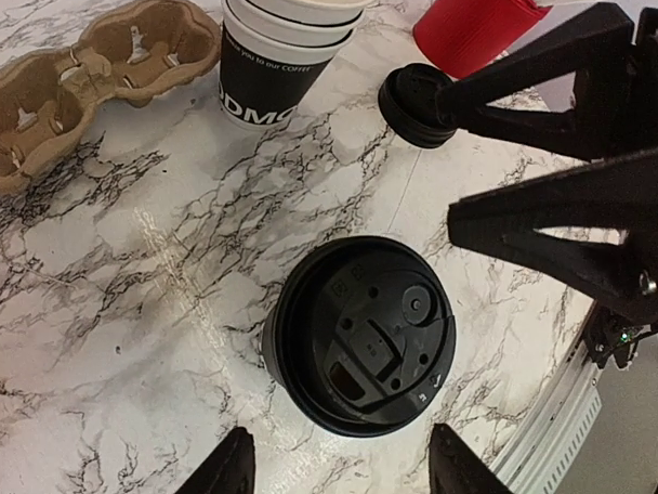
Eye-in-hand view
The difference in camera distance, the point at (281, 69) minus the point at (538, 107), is -27.7 cm.
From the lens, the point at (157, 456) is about 19.5 cm away.
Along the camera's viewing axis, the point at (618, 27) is 7.6 cm out.
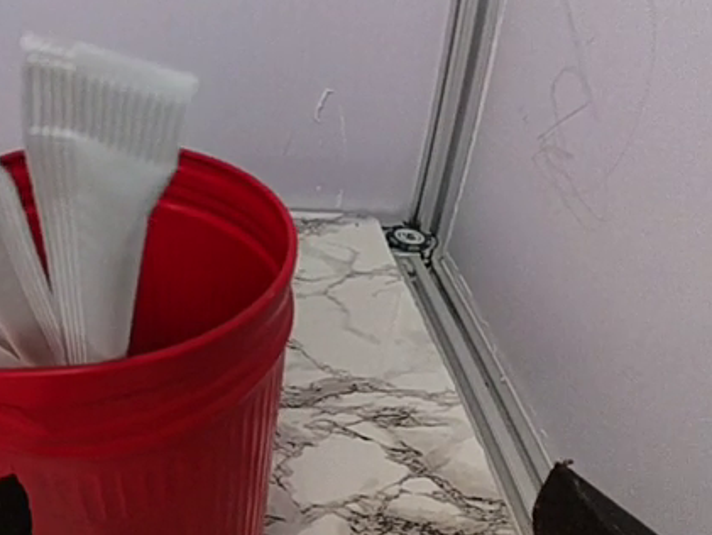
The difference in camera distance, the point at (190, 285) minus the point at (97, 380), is 10.1 cm.
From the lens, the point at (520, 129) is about 40.7 cm away.
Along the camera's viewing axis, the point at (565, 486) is 9.4 cm out.
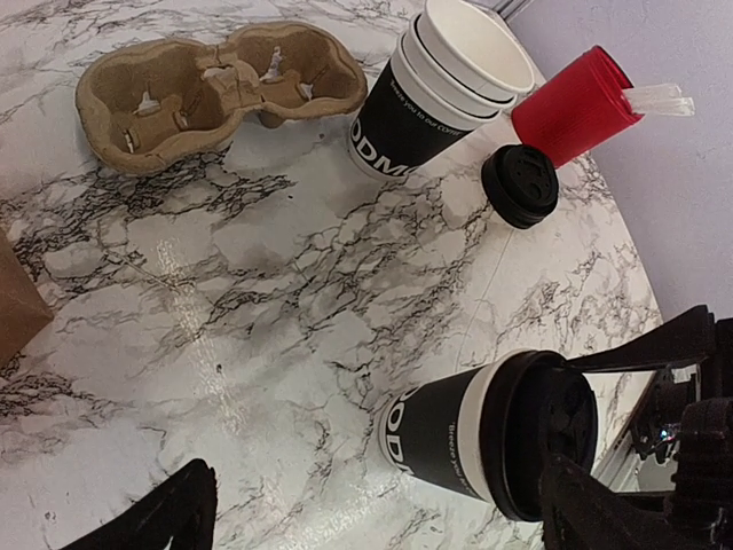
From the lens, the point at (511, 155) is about 36.8 cm away.
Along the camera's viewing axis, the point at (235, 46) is 24.0 cm out.
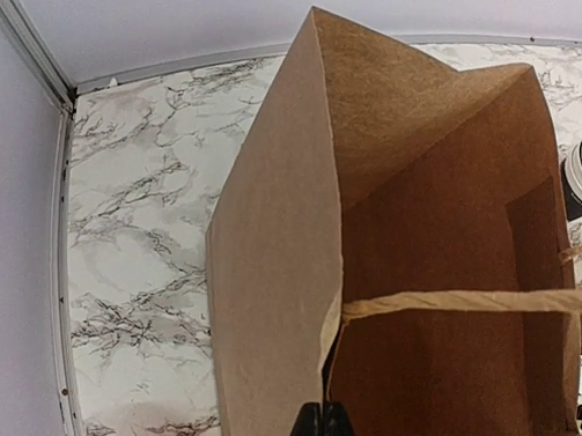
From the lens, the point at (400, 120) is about 17.9 cm away.
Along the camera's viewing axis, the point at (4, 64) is 39.9 cm out.
